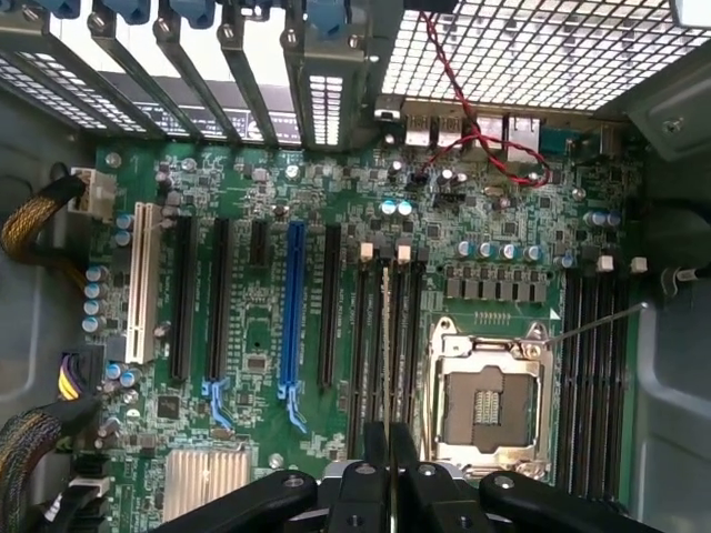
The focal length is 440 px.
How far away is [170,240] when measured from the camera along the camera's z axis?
9.64 inches

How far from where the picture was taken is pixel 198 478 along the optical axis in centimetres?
24.1

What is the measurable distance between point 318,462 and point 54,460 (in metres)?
0.141

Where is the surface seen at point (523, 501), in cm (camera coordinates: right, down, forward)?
(3.7, 5.0, 9.4)

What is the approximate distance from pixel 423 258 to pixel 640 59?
0.409 feet

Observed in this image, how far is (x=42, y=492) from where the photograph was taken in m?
0.229

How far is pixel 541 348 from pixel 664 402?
7.2 centimetres

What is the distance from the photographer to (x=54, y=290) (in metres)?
0.224

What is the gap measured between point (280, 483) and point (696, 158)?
255 millimetres

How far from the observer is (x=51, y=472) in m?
0.231

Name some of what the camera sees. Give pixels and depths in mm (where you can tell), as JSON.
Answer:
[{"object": "CPU socket", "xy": [489, 400], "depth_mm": 255}, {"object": "ram", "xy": [387, 333]}]

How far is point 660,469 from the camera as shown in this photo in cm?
24.4

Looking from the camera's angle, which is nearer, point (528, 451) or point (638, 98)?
point (638, 98)

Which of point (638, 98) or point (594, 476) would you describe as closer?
point (638, 98)

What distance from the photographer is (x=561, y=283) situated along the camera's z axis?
0.855 feet

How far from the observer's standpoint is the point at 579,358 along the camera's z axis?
25.9 centimetres

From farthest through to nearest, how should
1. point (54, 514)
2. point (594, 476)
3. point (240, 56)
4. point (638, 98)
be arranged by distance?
1. point (594, 476)
2. point (54, 514)
3. point (638, 98)
4. point (240, 56)

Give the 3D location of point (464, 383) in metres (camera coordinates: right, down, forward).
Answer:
(0.064, 0.065, 0.254)
